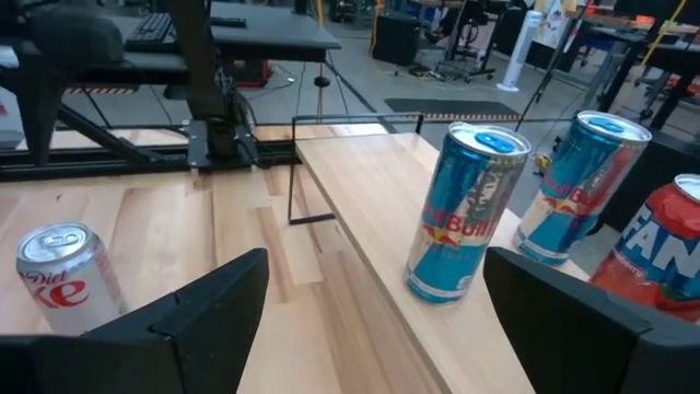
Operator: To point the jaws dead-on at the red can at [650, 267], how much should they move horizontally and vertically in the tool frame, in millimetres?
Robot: Move 196 mm right and 72 mm down.
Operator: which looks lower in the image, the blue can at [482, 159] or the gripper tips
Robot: In the image, the gripper tips appear lower than the blue can at [482, 159].
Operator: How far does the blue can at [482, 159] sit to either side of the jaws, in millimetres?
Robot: 71 mm right or so.
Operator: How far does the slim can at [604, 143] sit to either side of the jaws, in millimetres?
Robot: 184 mm right or so.
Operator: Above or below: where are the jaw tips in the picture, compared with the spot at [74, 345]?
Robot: The jaw tips appear above the spot at [74, 345] in the picture.
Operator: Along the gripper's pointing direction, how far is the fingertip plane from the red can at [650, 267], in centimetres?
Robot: 11.3 cm from the fingertips.
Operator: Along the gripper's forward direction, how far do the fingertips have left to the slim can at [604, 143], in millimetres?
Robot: The slim can at [604, 143] is 170 mm ahead.
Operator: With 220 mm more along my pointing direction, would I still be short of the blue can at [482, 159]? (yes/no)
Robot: no
